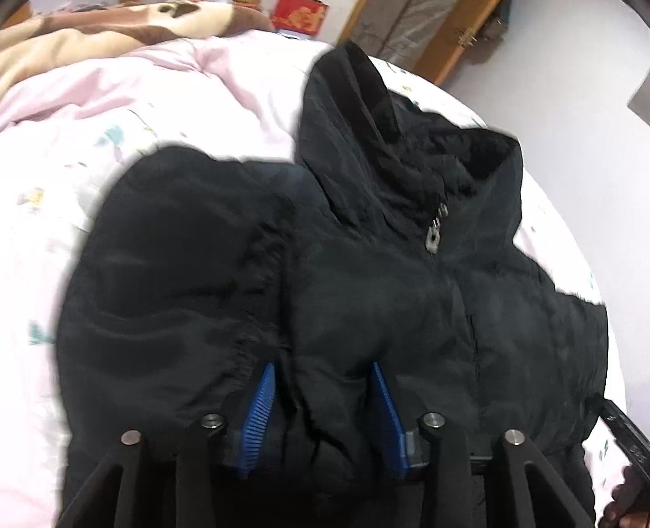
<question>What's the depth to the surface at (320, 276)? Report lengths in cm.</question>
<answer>13.3 cm.</answer>
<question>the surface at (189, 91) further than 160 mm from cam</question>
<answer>yes</answer>
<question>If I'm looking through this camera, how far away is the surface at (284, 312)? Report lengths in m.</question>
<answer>Somewhere near 0.127 m.</answer>
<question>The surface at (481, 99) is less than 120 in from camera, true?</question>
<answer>yes</answer>
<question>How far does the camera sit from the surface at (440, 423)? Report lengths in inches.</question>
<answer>Its depth is about 2.6 in.</answer>
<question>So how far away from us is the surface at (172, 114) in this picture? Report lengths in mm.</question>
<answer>It's 257 mm away.</answer>
